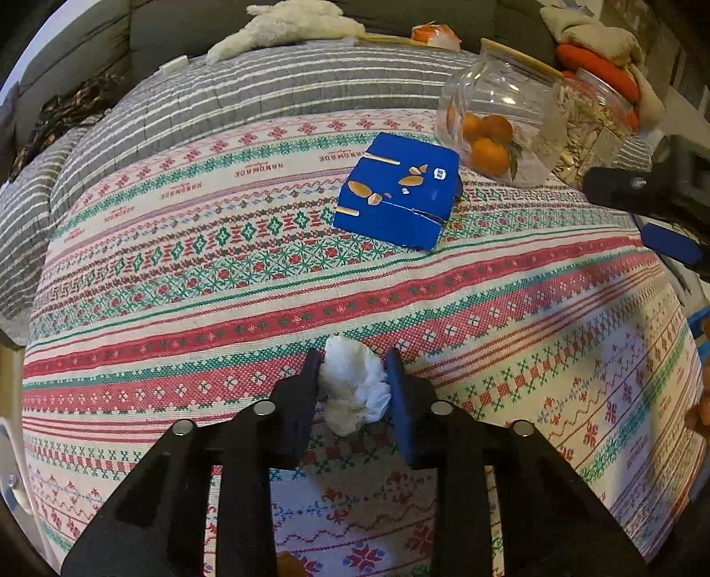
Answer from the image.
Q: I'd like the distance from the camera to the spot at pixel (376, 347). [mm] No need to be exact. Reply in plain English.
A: In camera coordinates, the spot at pixel (376, 347) has a depth of 131 millimetres.
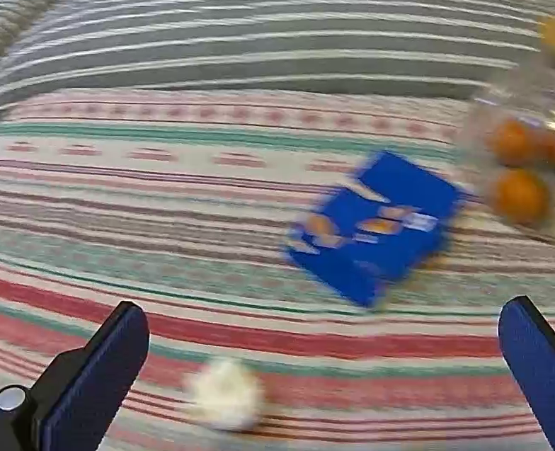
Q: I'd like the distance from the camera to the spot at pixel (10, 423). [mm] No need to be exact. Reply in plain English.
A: In camera coordinates, the spot at pixel (10, 423) has a depth of 64 millimetres.
